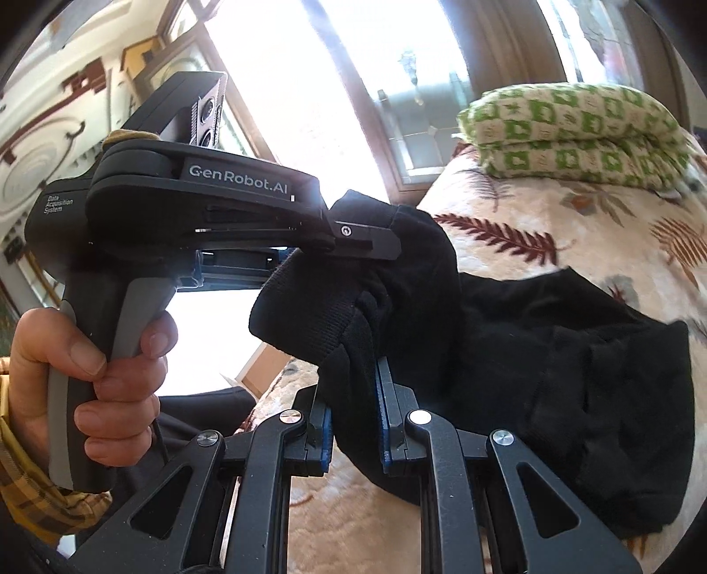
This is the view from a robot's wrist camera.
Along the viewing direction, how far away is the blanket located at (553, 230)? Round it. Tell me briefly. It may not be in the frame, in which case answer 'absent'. About 26cm from the camera.
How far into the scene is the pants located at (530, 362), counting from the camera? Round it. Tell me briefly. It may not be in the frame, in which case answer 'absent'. About 17cm.
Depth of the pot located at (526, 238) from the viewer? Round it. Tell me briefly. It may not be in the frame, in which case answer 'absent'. absent
